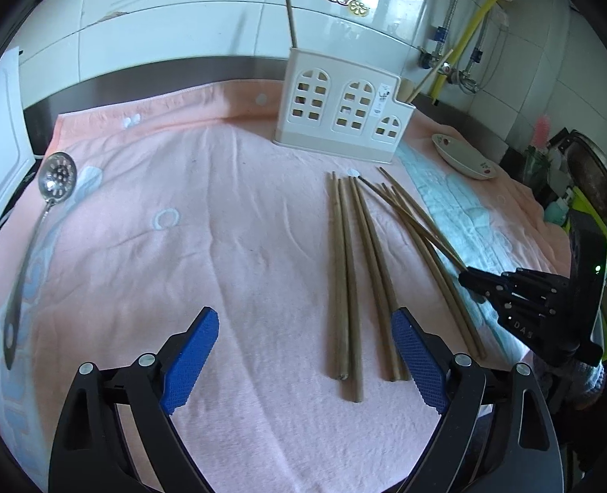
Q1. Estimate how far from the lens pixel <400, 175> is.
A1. Its depth is about 34cm.

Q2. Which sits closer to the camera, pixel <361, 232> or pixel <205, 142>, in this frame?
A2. Pixel <361, 232>, by the look of it.

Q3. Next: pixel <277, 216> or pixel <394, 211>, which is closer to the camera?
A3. Pixel <277, 216>, it seems.

